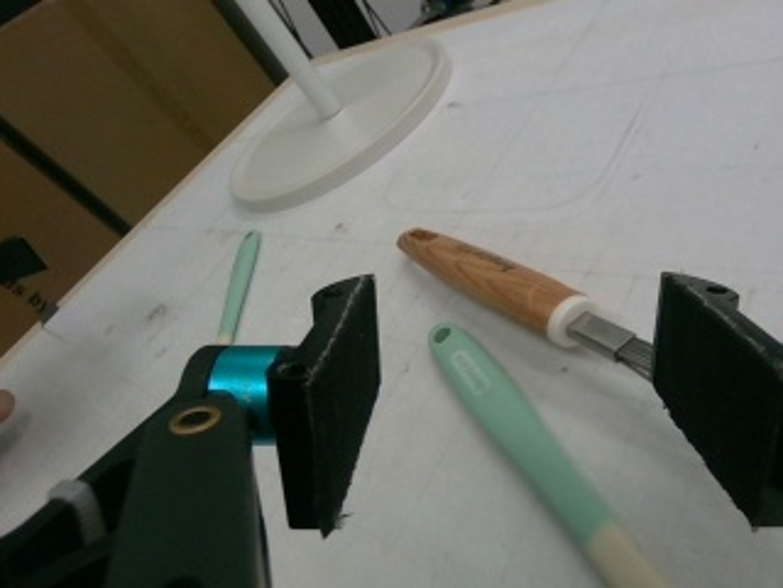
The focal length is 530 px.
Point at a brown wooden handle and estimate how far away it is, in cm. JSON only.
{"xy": [522, 292], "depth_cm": 18.1}
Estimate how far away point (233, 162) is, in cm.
50.8
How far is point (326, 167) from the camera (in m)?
0.366
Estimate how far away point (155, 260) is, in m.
0.441
